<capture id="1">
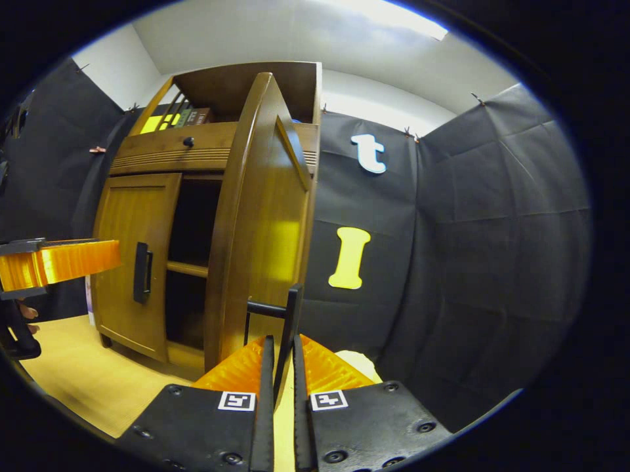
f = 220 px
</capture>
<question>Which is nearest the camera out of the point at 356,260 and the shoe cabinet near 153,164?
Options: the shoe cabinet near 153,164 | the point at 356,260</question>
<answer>the shoe cabinet near 153,164</answer>
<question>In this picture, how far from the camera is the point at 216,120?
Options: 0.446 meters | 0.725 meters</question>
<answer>0.725 meters</answer>
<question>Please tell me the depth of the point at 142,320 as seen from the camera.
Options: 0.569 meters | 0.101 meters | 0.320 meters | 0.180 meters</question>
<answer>0.320 meters</answer>
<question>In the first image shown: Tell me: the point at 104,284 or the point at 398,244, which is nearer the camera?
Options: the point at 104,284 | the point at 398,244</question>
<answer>the point at 104,284</answer>
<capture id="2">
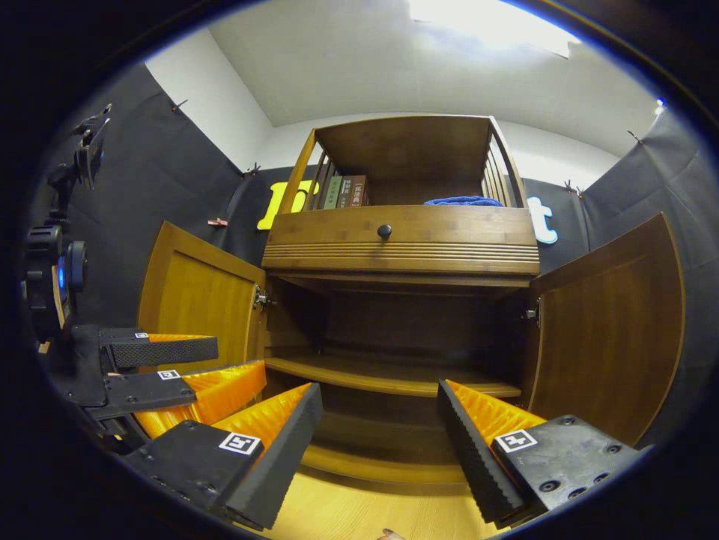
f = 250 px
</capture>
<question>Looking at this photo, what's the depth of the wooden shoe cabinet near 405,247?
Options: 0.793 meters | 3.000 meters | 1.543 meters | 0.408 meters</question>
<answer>0.408 meters</answer>
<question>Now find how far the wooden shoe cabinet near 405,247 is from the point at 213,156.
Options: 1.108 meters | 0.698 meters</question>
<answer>1.108 meters</answer>
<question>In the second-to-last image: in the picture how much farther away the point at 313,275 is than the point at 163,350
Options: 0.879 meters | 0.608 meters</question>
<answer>0.608 meters</answer>
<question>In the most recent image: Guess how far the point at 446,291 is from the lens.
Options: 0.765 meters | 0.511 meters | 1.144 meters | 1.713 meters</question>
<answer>0.511 meters</answer>
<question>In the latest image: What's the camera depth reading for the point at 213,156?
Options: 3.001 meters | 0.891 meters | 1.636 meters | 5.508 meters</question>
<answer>0.891 meters</answer>
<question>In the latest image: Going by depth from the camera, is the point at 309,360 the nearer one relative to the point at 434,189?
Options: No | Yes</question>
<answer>Yes</answer>
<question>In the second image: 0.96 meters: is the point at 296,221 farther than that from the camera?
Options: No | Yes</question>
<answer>No</answer>
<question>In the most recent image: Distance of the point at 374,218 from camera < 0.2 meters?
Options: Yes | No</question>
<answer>No</answer>
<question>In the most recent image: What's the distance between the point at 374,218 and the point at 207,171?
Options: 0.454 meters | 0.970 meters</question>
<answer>0.970 meters</answer>
